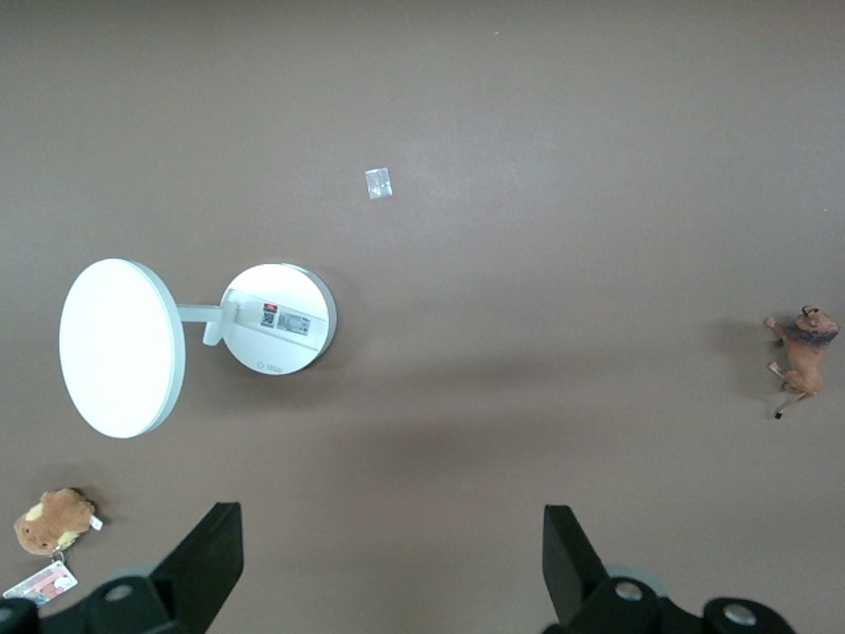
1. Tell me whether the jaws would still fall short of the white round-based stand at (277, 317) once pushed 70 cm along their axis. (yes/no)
no
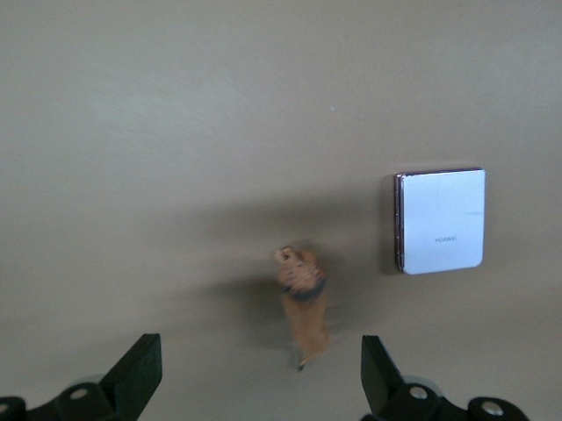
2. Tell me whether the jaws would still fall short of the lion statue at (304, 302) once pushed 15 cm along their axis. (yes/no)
no
